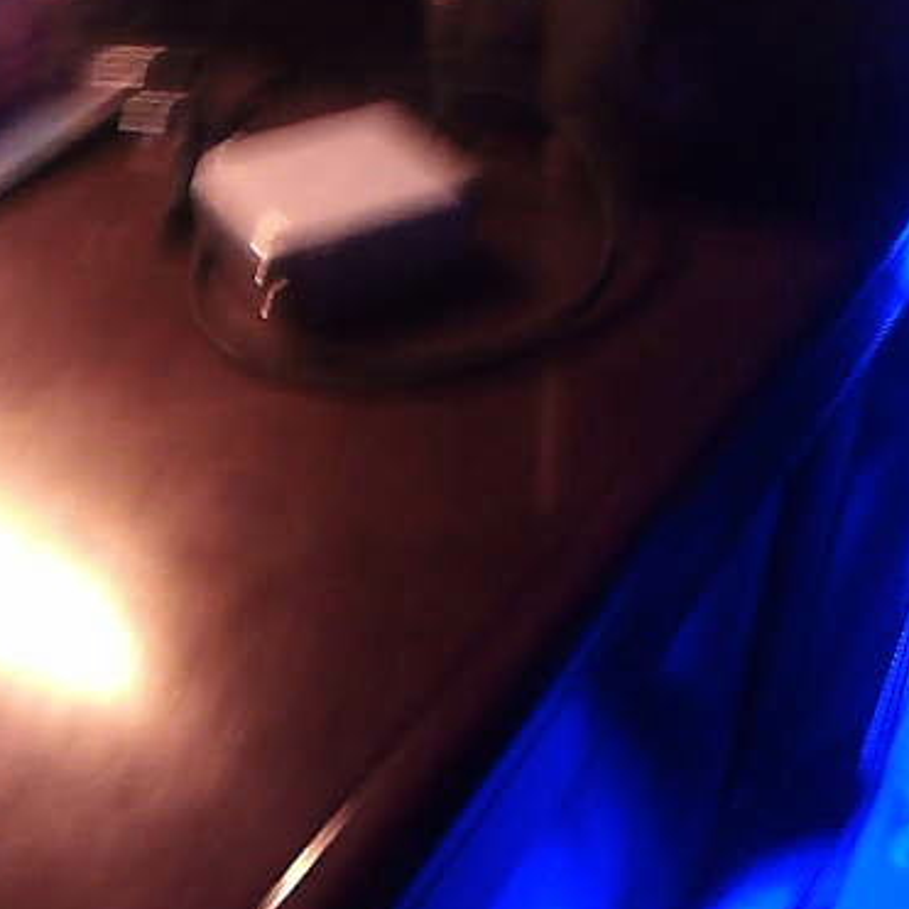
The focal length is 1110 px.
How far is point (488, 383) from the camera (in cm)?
34.2
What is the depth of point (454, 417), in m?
0.329
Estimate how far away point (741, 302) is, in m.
0.372
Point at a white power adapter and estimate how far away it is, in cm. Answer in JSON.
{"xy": [341, 209], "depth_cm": 37.6}
